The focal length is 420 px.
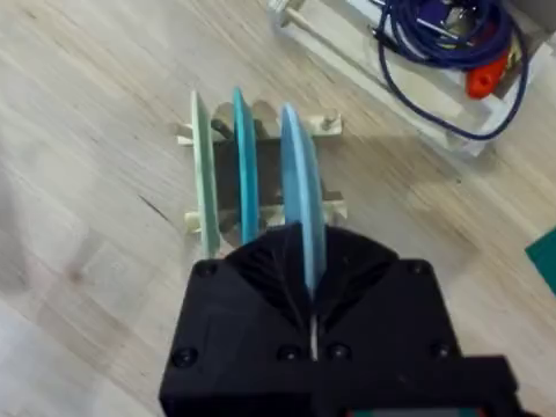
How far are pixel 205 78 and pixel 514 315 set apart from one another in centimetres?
32.4

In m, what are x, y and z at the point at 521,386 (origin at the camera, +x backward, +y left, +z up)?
(-0.354, -0.211, -0.154)

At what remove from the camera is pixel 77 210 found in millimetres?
350

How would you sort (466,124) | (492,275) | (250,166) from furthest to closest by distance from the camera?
(492,275) → (466,124) → (250,166)

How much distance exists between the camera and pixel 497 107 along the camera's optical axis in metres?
0.292

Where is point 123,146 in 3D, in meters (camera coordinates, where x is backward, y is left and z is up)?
(-0.344, 0.122, 0.049)

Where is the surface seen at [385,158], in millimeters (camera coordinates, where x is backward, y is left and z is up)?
(-339, -87, 41)

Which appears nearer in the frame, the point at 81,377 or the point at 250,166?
the point at 250,166

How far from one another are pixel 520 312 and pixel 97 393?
0.362 meters

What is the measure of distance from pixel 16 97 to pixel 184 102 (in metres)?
0.129

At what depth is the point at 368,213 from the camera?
0.344 m

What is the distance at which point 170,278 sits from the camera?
354 mm

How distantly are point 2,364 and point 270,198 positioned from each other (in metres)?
0.258

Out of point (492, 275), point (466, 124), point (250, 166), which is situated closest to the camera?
point (250, 166)

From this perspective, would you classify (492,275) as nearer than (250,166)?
No

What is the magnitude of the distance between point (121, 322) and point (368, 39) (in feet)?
0.990

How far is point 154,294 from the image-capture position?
356 mm

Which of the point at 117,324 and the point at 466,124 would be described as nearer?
the point at 466,124

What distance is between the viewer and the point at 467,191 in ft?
1.115

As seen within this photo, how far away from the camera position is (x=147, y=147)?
34.4 cm

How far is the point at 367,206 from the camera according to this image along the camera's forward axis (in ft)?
1.127

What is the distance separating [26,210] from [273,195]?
19.7cm

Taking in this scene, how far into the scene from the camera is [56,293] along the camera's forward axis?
35.8cm
